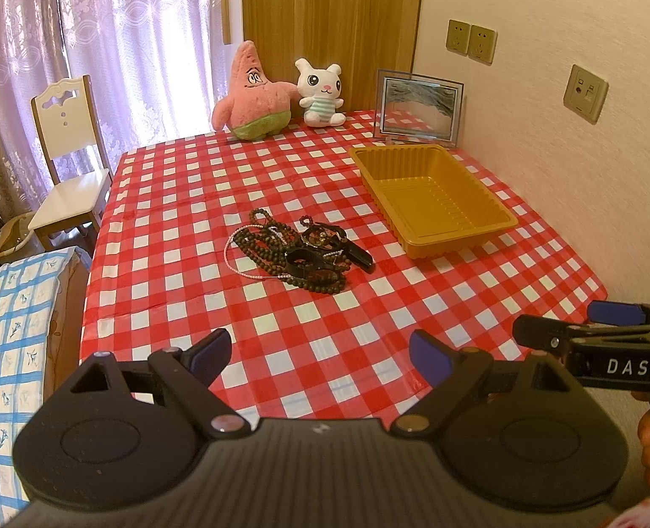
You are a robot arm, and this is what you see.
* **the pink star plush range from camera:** 61.7 cm.
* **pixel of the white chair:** (66,137)
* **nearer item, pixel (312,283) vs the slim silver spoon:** No slim silver spoon visible.
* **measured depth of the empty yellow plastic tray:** 40.6 cm.
